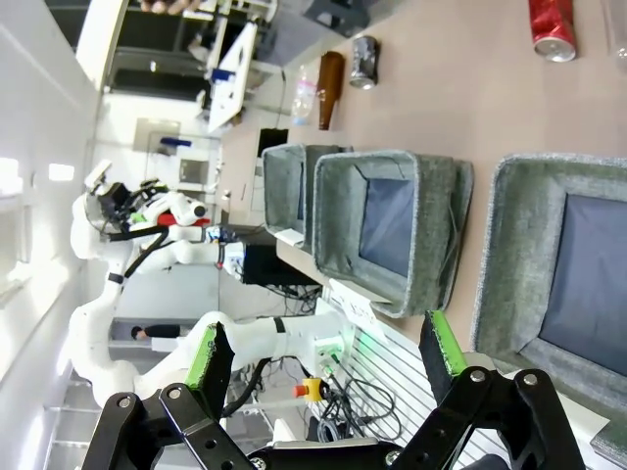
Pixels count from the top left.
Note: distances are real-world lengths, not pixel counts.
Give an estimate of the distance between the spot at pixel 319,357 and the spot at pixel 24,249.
The direct distance between the spot at pixel 319,357 and the spot at pixel 24,249 works out to 3234 millimeters.
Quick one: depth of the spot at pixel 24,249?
In this image, the depth of the spot at pixel 24,249 is roughly 2598 millimeters.
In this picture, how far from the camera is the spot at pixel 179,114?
Measured from the camera, the spot at pixel 179,114 is 5676 millimeters away.
